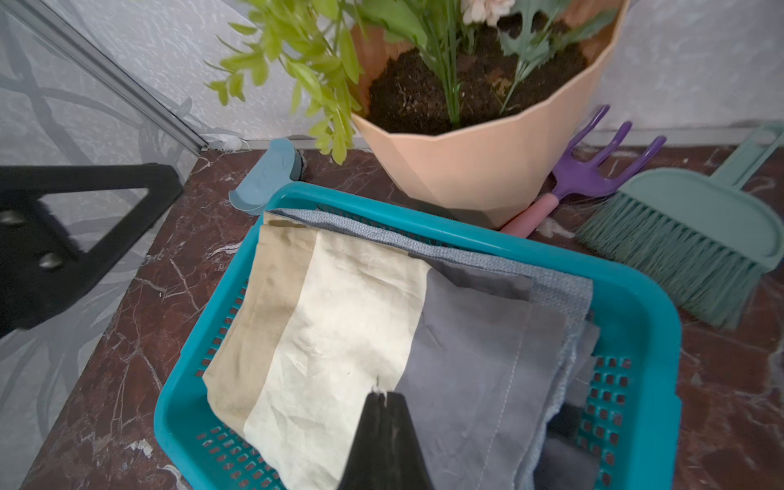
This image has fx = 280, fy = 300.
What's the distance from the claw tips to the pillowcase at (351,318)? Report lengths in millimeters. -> About 143 mm straight-line.
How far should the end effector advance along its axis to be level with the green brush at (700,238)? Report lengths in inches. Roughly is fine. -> I'd say 7 in.
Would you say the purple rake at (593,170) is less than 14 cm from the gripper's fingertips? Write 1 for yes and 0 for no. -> 0
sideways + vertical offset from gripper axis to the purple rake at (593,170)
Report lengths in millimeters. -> Go 230 mm right and 23 mm up.
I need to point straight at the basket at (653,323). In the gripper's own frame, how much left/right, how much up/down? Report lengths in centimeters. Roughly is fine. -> Shift 16 cm right and 2 cm down.
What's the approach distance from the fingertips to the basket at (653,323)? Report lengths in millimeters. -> 66 mm along the approach axis.
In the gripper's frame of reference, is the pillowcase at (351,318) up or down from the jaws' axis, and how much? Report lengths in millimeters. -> It's 69 mm down.
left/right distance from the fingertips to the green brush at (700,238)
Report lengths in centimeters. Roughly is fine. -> Best guess: 29 cm right.
